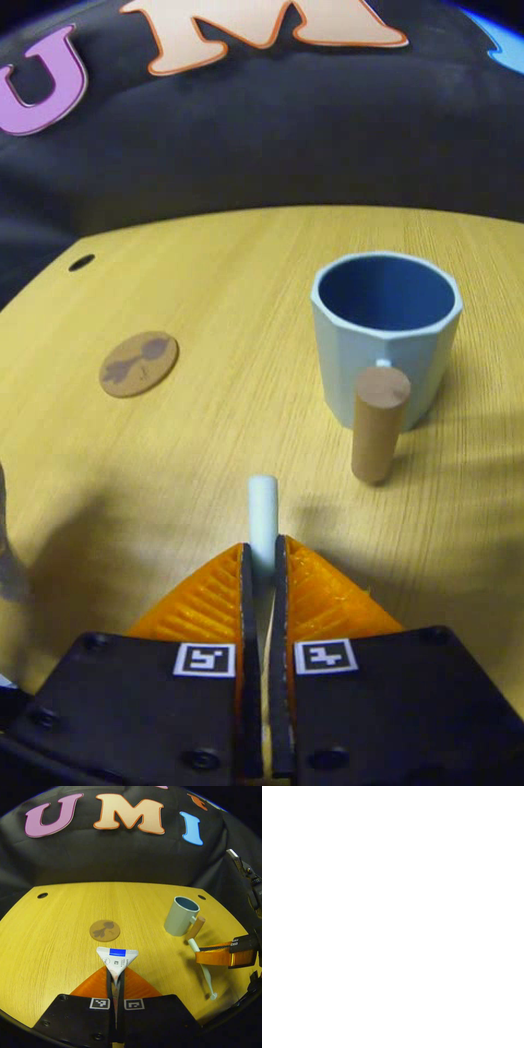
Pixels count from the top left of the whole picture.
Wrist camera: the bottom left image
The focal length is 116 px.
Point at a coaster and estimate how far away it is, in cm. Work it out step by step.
Pixel: (104, 930)
Opposite edges: (89, 930), (120, 930)
Size in pixels = 120 - 89 = 31 px
Actual size ≈ 8.1 cm
Distance from the camera = focal length × actual size / size in pixels = 116 × 8.1 / 31 = 30.3 cm
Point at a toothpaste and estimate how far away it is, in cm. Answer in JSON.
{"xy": [117, 960], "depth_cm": 12.8}
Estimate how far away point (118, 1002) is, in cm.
6.7
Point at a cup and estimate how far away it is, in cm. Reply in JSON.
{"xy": [180, 916], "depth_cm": 25.8}
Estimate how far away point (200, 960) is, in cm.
15.0
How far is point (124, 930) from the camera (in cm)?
31.0
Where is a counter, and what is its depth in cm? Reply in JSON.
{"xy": [37, 960], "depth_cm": 20.3}
